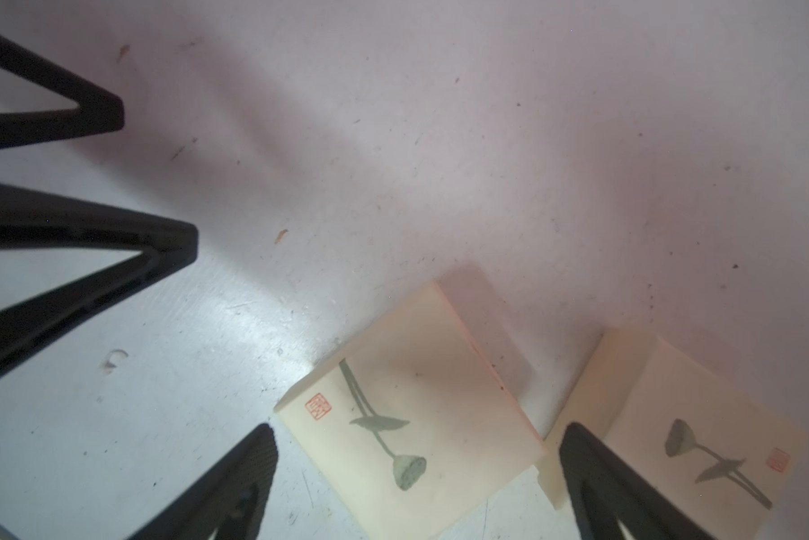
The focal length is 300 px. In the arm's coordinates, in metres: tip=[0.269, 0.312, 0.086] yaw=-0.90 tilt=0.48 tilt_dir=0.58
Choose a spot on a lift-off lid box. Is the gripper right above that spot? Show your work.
Lift-off lid box: at (410, 411)
Where the gripper would land: (417, 394)
Gap right in the picture ≈ -0.003 m
Gap up in the picture ≈ -0.007 m
Picture right, in the arm's axes = (cos(yaw), sin(yaw)) = (cos(-0.90), sin(-0.90)) = (0.622, -0.783)
Picture up, in the arm's axes = (-sin(yaw), cos(yaw)) = (0.783, 0.622)
Move = gap right × picture right + gap up × picture up = -0.003 × (0.622, -0.783) + (-0.007) × (0.783, 0.622) = (-0.007, -0.002) m
Target = tip + move = (0.269, 0.312) + (-0.007, -0.002) = (0.262, 0.310) m
Distance to move = √((-0.007)² + (-0.002)²) = 0.007 m
Lined up (within 0.02 m)? 0.007 < 0.02, so yes
